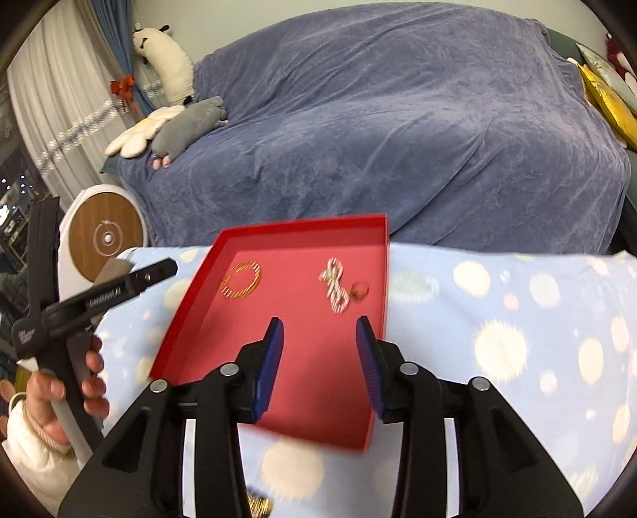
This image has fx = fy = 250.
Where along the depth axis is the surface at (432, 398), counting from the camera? Approximately 5.4 centimeters.
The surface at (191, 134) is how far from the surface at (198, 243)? Roughly 53.2 centimeters.
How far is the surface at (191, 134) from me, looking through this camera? Looks like 95.0 centimeters.
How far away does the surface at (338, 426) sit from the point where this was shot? Roughly 18.1 centimeters from the viewpoint.
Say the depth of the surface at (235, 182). Looks like 80.5 centimeters.
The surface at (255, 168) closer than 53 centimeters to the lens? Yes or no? no
